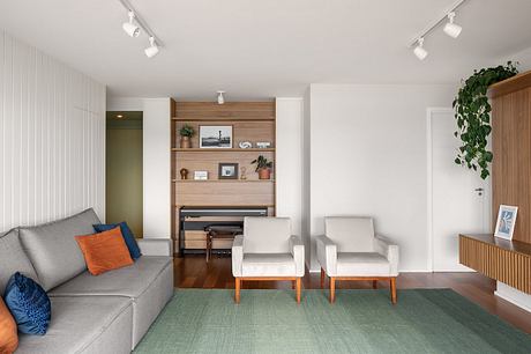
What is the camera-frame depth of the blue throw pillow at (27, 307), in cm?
210.4
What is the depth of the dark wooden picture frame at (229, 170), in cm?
627.7
